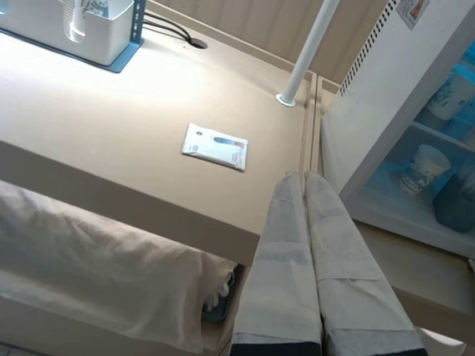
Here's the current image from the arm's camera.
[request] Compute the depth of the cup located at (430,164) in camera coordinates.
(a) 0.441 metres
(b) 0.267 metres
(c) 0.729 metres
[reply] (c) 0.729 metres
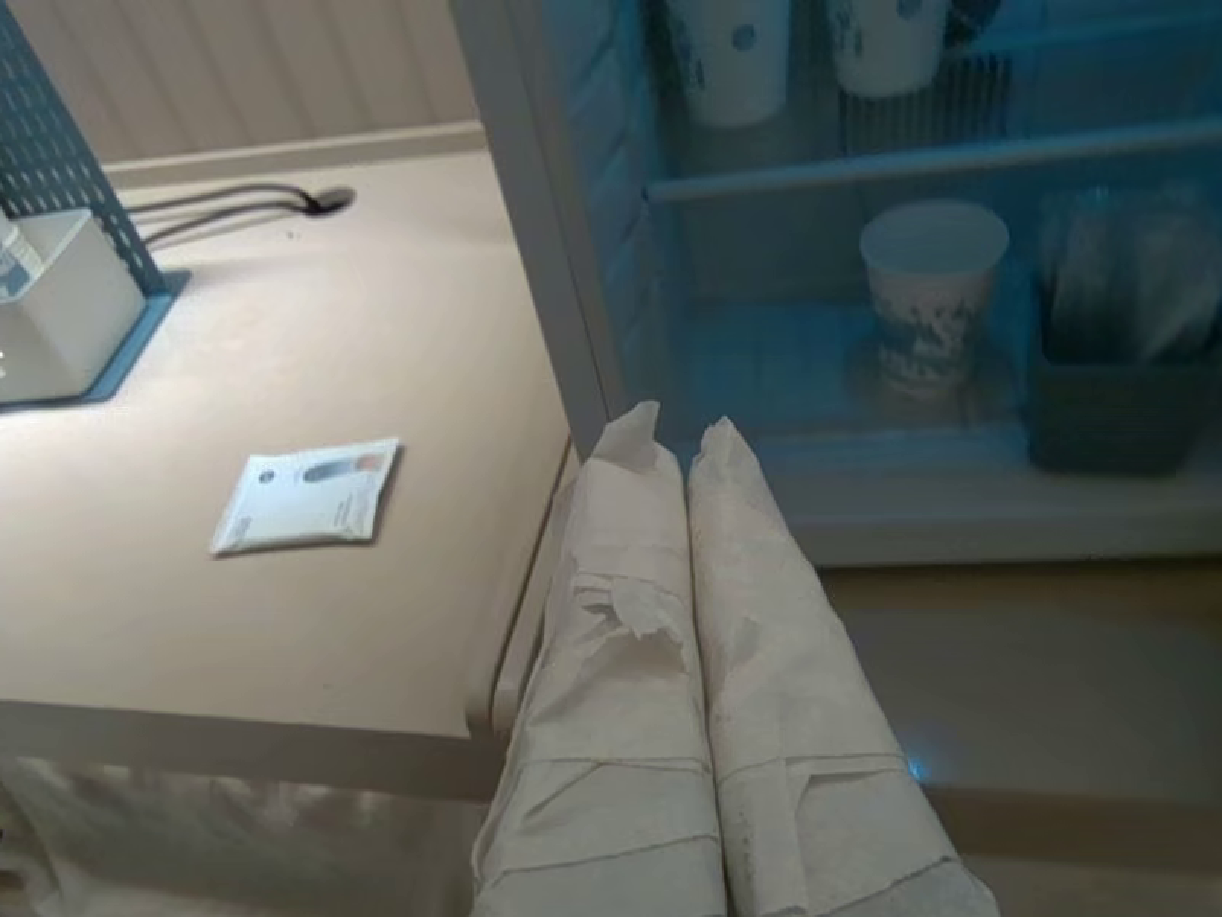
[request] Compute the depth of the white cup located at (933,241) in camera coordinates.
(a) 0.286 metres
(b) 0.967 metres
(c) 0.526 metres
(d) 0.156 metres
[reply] (c) 0.526 metres
